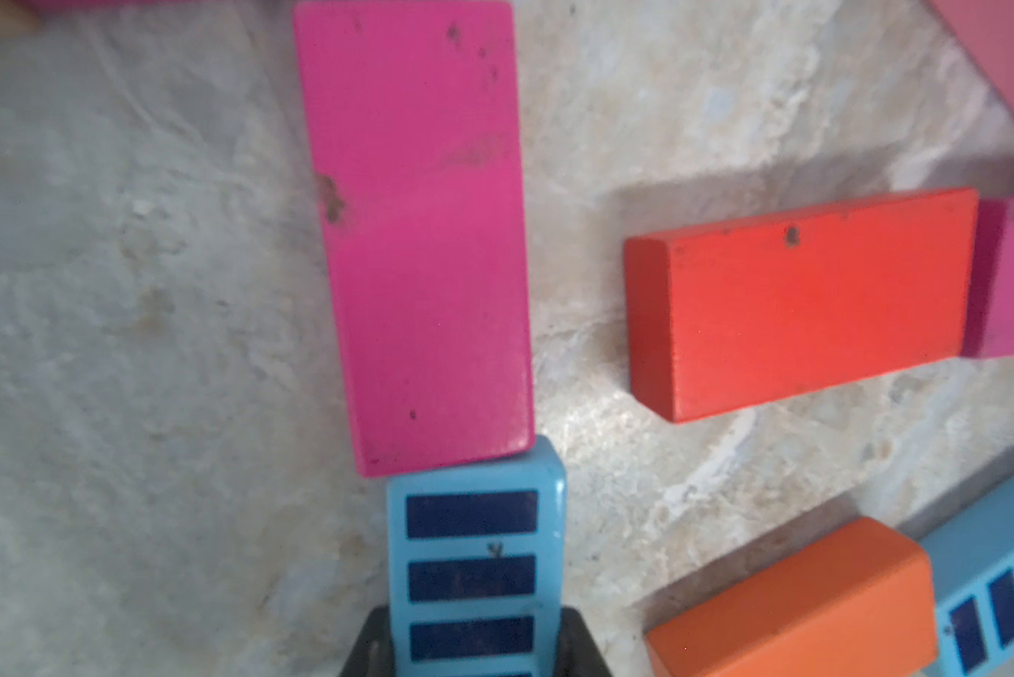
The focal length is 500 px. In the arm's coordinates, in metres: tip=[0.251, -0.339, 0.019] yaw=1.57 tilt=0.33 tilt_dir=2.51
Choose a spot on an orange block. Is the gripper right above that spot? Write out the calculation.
Orange block: at (768, 660)
Spot straight below the gripper: (476, 628)
Error right in the image ≈ 0.059 m
Error up in the image ≈ -0.010 m
Image right, in the arm's axes = (cos(yaw), sin(yaw)) = (cos(1.57), sin(1.57)) = (0.001, 1.000)
Image up, in the arm's axes = (-sin(yaw), cos(yaw)) = (-1.000, 0.001)
Move = error right × image right + error up × image up = 0.059 × (0.001, 1.000) + (-0.010) × (-1.000, 0.001) = (0.010, 0.059) m
Target = tip + move = (0.251, -0.339) + (0.010, 0.059) = (0.261, -0.280) m
Length of the move = √(0.010² + 0.059²) = 0.060 m
Lined up (within 0.02 m)? 0.060 ≥ 0.02, so no
